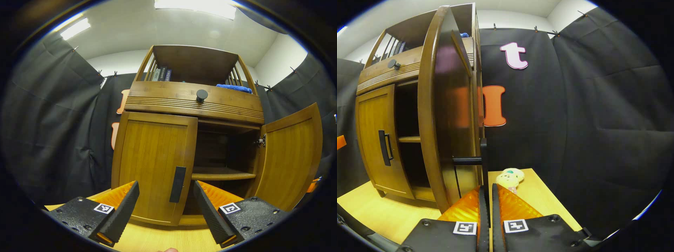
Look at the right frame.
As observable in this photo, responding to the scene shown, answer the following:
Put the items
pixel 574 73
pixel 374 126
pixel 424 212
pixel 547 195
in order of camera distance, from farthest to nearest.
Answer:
1. pixel 574 73
2. pixel 547 195
3. pixel 424 212
4. pixel 374 126

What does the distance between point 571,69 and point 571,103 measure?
0.323 metres

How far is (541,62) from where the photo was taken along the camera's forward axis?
0.893 meters

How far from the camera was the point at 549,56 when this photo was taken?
2.932ft

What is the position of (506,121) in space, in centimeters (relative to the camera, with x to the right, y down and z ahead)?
(0.9, -4.0, 89.5)

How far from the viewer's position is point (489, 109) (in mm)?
836

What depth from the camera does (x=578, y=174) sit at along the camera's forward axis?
829 mm

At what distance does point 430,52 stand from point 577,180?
1145mm

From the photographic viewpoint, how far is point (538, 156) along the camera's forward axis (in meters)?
0.937

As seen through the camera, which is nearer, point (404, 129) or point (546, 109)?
point (404, 129)

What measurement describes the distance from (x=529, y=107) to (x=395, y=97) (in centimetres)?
80.6

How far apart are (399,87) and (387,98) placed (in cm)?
6.3

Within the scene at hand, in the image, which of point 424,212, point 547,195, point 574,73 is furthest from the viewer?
point 574,73

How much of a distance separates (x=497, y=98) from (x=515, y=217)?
82.2 cm

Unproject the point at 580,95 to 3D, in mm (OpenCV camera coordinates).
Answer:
(574, -262, 825)

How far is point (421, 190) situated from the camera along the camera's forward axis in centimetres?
38.3

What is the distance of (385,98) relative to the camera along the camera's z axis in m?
0.297

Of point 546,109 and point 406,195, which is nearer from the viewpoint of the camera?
point 406,195

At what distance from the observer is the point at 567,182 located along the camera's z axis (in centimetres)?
88.7

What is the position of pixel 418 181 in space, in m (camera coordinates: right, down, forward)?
(-0.370, 0.277, 0.415)

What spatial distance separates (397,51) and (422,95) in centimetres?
80.0

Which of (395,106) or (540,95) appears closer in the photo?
(395,106)

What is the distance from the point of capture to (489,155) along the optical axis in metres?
0.900
